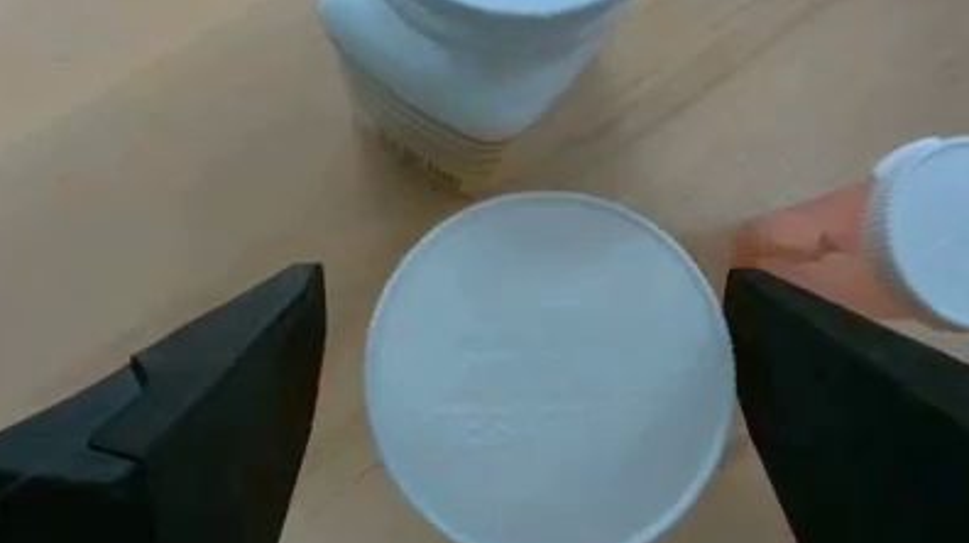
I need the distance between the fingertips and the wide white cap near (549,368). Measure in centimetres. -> 1.8
